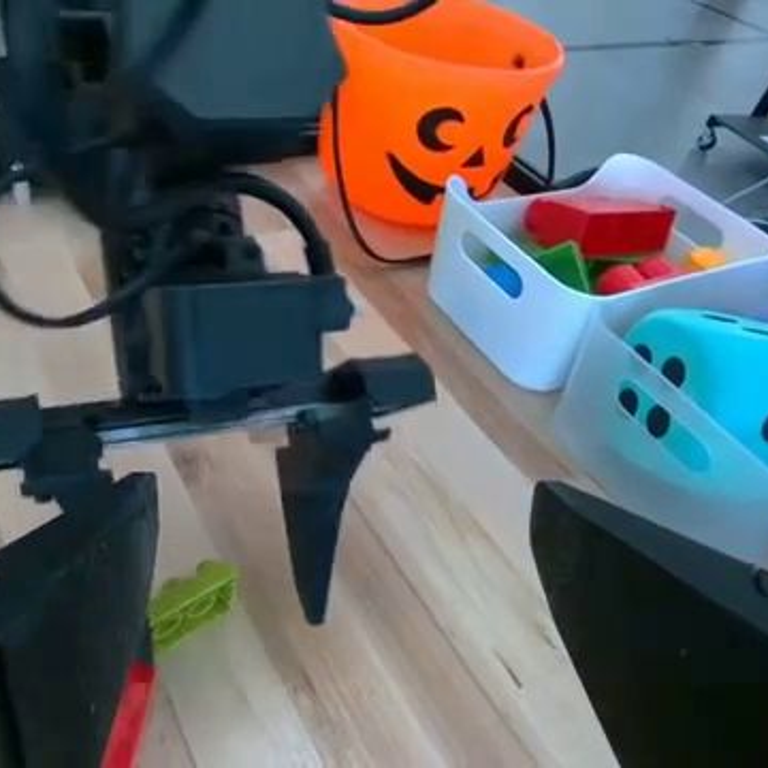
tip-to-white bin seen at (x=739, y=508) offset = right: 20 centimeters, down: 11 centimeters, forward: 18 centimeters
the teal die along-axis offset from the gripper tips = 21 centimeters
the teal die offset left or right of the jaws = right: 21 centimeters
